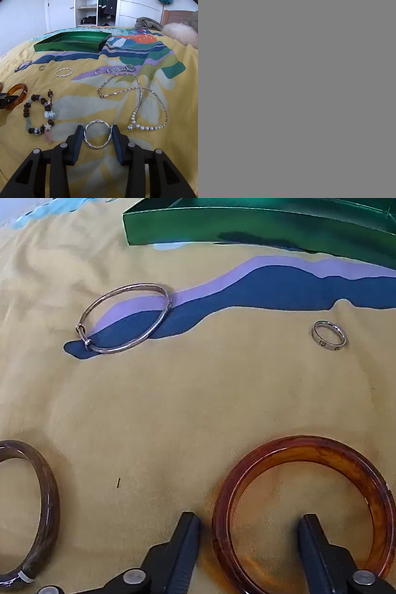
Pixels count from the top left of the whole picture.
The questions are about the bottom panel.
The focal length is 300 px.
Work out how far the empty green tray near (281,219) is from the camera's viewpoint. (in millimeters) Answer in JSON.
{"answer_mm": 205}
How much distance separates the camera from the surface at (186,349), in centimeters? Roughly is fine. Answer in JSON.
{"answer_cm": 16}
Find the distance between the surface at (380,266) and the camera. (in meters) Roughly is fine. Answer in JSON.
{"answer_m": 0.20}
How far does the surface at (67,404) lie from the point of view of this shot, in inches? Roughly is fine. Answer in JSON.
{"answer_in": 6}
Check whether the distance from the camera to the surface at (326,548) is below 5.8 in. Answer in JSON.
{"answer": true}
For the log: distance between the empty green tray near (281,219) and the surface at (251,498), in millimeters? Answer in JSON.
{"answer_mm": 214}
